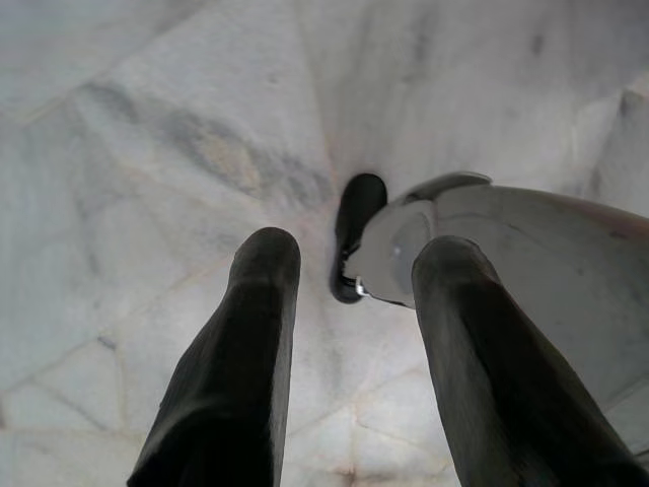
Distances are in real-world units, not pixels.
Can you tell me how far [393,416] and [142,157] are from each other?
0.564 meters

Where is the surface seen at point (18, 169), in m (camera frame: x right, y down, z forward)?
(-0.445, -0.108, 0.583)

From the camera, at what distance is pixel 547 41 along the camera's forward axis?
575mm

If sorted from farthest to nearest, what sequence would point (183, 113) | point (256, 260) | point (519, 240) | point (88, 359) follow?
point (88, 359) → point (183, 113) → point (519, 240) → point (256, 260)

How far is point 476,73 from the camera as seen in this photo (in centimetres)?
58.2

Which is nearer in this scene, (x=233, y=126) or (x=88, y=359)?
(x=233, y=126)

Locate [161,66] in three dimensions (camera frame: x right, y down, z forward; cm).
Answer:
(-23.0, -24.7, 56.1)

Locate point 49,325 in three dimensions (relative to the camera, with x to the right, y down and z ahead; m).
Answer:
(-0.432, 0.125, 0.629)

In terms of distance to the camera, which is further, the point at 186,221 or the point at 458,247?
the point at 186,221

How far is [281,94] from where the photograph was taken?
574 millimetres

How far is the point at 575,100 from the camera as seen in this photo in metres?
0.594

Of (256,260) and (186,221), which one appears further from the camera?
(186,221)

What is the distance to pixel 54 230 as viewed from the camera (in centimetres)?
60.2

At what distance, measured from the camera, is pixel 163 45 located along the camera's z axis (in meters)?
0.555

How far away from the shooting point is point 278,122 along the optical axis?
22.89 inches

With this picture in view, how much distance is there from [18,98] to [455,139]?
0.620m

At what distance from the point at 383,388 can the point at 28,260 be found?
58.2 centimetres

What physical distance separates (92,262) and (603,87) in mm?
801

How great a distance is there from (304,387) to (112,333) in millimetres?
314

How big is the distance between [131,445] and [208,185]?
454 mm

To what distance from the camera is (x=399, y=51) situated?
57.3cm

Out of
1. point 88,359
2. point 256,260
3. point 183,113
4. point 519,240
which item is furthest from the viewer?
point 88,359

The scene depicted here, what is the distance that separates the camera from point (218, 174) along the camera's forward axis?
0.594m
